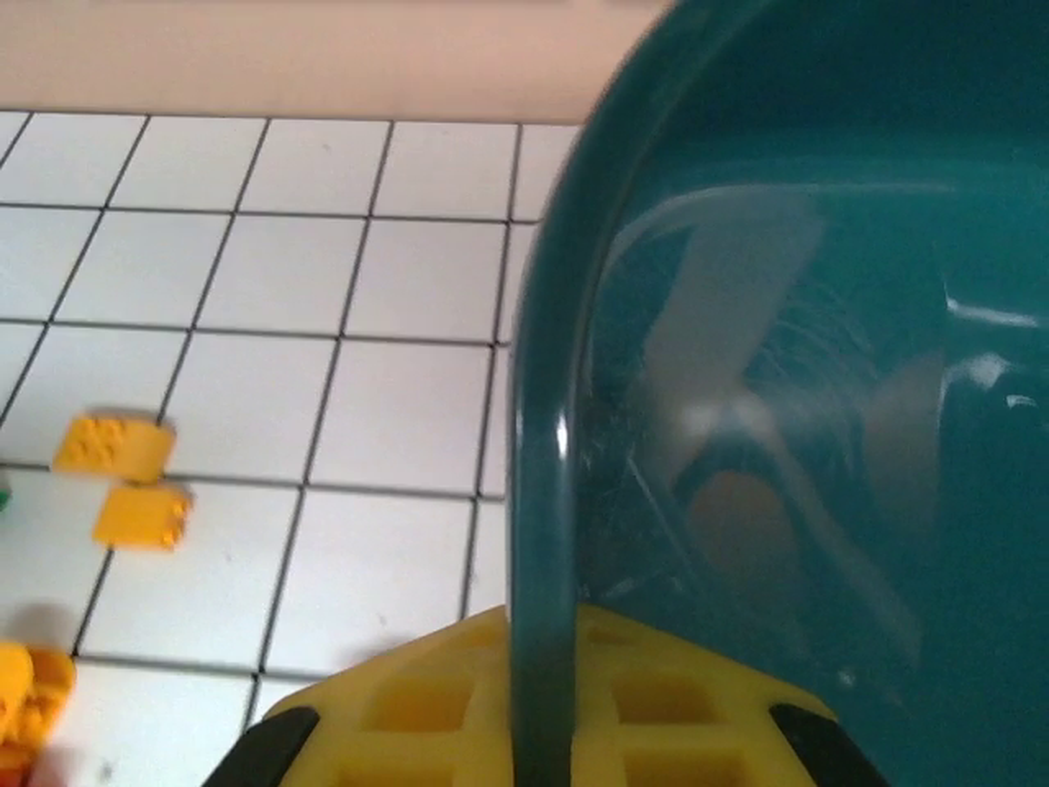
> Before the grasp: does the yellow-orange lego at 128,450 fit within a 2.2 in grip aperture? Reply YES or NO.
YES.
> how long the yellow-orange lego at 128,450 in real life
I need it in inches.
2.3
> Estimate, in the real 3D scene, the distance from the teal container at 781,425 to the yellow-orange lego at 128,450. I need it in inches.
13.9
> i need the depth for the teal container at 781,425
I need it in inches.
6.6
